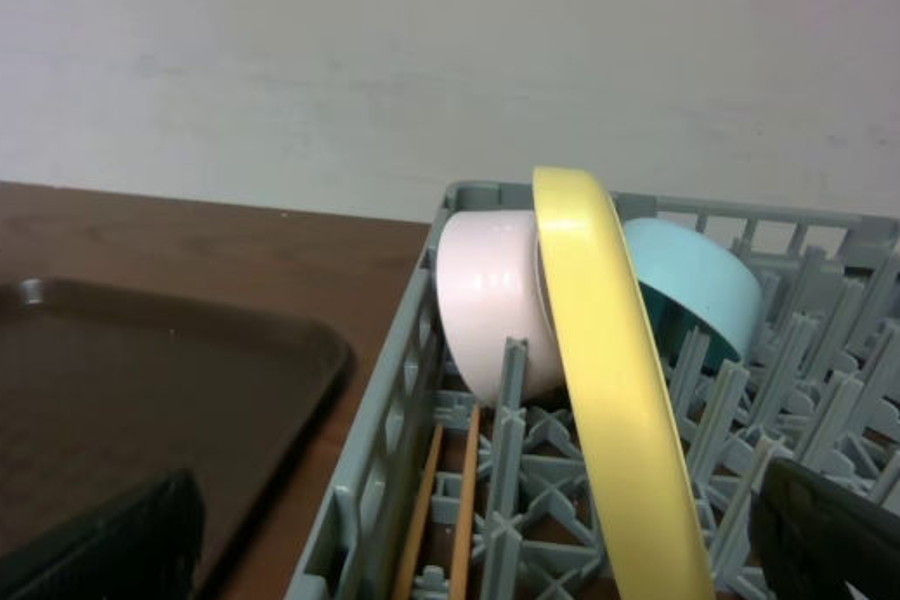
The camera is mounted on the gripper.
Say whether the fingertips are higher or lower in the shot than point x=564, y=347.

Lower.

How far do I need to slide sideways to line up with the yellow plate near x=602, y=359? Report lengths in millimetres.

Right by 32 millimetres.

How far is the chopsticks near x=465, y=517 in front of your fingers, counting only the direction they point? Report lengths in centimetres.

13.2 centimetres.

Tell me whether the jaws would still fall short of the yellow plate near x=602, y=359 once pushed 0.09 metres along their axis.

No.

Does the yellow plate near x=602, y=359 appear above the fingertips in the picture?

Yes.

